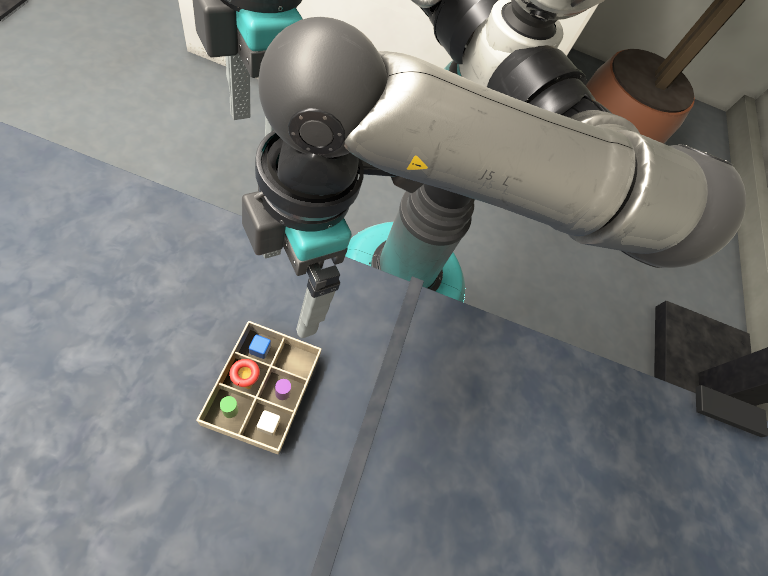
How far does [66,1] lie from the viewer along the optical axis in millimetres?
1960

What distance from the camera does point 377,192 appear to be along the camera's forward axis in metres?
1.842

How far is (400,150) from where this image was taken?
24.6 centimetres

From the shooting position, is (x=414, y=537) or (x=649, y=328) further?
(x=649, y=328)

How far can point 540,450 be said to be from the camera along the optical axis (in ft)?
2.457

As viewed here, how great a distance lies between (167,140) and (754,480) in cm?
193.9

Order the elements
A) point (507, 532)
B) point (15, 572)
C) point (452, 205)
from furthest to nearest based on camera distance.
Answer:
point (452, 205) > point (507, 532) > point (15, 572)

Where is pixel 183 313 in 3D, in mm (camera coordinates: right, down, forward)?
(-313, 40, 730)

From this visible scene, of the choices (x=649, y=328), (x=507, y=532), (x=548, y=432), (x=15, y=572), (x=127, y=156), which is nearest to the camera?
(x=15, y=572)

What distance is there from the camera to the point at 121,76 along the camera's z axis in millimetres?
1839

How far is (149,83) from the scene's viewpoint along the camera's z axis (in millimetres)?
1853

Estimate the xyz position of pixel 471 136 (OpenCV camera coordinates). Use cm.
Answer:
(4.6, -8.0, 24.6)

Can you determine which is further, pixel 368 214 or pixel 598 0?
pixel 368 214

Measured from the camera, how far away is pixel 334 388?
2.380 feet

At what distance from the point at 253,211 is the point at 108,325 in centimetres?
51.1

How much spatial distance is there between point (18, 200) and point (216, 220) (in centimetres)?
30.7

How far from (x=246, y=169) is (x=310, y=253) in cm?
157.4

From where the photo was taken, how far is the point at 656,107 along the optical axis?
1820 mm

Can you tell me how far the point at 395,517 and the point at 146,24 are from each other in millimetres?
2223

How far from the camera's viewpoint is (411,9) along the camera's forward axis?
5.064 ft

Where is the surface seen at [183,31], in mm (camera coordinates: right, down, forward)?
(-867, -1110, 2022)

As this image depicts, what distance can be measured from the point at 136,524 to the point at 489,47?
0.779 meters
